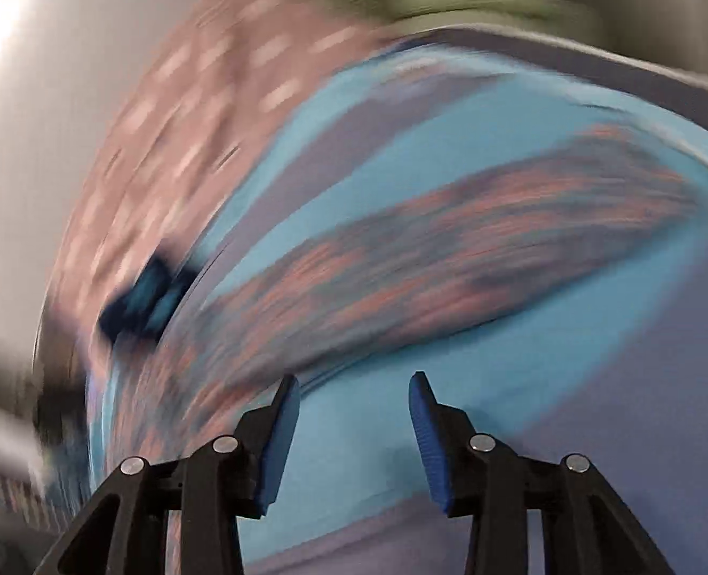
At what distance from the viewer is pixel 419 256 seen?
0.622 feet

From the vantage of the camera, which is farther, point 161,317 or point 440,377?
point 161,317

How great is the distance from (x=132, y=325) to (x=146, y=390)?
120 millimetres

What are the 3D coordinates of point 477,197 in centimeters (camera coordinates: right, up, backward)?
(7.9, 5.9, -19.6)

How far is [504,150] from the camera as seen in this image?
0.210m

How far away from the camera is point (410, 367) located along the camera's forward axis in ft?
0.505

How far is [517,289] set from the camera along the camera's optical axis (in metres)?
0.148

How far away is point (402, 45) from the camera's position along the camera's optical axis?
18.54 inches

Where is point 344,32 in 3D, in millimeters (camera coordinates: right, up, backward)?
(-25, 663, -662)

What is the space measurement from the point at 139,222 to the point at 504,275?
1.036 m

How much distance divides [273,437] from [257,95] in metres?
0.881

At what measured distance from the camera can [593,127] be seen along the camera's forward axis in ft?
0.580

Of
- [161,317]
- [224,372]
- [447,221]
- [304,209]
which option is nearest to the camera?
[447,221]

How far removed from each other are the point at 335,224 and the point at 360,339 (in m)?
0.110

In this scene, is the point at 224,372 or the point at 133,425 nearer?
the point at 224,372

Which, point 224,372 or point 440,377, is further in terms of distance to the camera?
point 224,372

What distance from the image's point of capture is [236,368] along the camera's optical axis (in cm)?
21.9

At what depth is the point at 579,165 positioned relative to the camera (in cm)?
16.9

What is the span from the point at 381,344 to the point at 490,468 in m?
0.105

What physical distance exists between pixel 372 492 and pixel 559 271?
5.51 inches

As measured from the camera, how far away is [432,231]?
19.7 centimetres

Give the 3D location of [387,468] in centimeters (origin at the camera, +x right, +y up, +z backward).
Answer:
(1.5, -8.0, -12.9)

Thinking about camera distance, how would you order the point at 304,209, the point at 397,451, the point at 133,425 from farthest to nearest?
the point at 133,425 > the point at 304,209 > the point at 397,451
